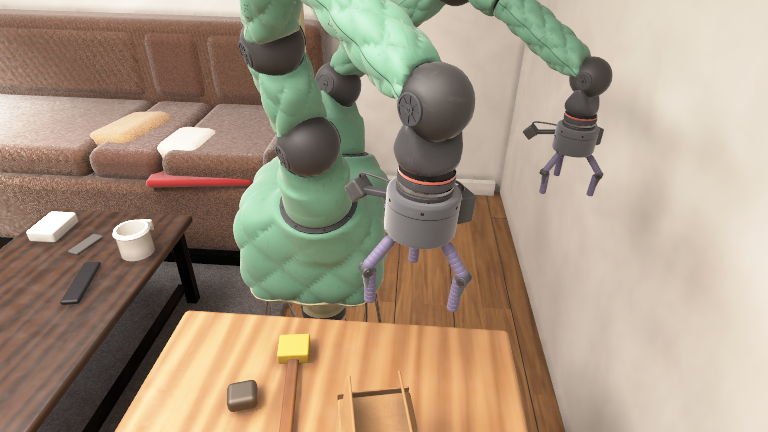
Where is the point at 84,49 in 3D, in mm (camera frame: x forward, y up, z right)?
(2713, 944, -1698)

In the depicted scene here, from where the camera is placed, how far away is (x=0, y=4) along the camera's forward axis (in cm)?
283.6

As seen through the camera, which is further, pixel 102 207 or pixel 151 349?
pixel 102 207

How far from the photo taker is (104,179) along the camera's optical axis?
7.677 feet

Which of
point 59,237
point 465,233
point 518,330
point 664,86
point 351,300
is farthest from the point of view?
point 465,233

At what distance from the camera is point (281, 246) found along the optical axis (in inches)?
40.23

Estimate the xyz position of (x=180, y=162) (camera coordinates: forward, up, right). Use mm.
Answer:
(2259, 253, -961)

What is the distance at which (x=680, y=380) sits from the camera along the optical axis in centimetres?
106.6

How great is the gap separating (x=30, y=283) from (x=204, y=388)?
4.053 ft

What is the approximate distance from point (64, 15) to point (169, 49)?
24.57 inches

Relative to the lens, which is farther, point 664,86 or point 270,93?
point 664,86

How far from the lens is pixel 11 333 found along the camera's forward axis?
149.3cm

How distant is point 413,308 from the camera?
7.547ft

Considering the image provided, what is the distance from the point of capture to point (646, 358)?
1218mm

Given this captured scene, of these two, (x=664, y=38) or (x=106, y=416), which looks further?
(x=106, y=416)

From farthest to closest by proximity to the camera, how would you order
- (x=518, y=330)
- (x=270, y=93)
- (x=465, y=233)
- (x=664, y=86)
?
(x=465, y=233) → (x=518, y=330) → (x=664, y=86) → (x=270, y=93)

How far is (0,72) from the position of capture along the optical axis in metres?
2.821

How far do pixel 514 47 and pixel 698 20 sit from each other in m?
1.780

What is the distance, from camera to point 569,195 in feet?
6.111

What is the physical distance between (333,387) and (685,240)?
2.746 ft

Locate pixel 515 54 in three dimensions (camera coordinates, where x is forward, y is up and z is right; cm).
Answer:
(278.8, 94.1, 76.6)

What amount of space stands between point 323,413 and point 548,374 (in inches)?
56.37

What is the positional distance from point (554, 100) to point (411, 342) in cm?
155.4
